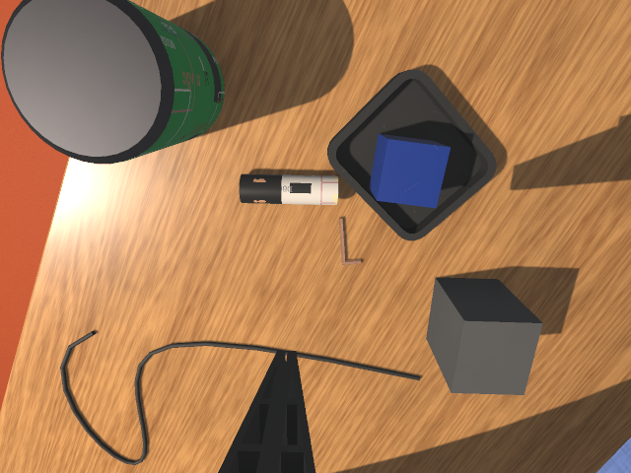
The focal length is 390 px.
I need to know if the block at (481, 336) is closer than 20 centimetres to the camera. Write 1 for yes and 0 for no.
0

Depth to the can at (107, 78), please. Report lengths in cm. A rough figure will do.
approximately 17 centimetres

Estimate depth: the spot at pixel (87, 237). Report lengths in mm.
approximately 309 millimetres

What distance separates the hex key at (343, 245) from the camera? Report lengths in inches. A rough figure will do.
approximately 12 inches

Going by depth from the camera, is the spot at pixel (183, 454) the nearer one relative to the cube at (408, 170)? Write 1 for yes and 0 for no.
0

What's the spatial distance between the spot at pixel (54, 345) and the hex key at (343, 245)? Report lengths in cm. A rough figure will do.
approximately 27 centimetres

